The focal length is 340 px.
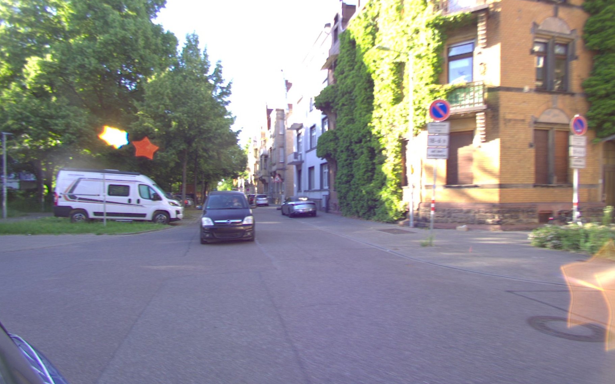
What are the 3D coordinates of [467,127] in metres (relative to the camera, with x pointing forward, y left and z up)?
(13.05, -6.16, 2.43)

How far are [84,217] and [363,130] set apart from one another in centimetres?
1425

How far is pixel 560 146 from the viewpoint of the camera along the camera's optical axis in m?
13.2

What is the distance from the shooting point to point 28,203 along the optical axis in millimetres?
26827

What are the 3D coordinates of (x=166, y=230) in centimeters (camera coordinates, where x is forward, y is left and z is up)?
(1324, 554, -146)

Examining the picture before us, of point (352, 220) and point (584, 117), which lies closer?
point (584, 117)

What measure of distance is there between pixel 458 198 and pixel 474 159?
61.0 inches

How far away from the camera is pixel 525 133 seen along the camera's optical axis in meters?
12.6

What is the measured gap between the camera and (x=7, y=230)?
12.6 meters

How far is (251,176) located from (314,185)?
163 feet

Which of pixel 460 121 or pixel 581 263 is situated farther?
pixel 460 121

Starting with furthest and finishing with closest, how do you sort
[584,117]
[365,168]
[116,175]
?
[365,168]
[116,175]
[584,117]

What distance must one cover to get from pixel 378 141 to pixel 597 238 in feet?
32.4

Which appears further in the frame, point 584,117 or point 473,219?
point 473,219

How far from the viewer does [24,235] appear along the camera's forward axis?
1175 cm

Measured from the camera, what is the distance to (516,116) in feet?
40.9

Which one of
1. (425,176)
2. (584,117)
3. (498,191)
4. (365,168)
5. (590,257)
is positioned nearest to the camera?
(590,257)

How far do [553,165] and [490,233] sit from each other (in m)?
4.91

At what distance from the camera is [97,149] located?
21.2m

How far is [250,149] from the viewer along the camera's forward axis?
7599cm

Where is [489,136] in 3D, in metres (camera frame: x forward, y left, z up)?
(12.47, -6.72, 2.01)

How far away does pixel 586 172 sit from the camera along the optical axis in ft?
43.4

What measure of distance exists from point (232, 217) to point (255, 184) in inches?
2551
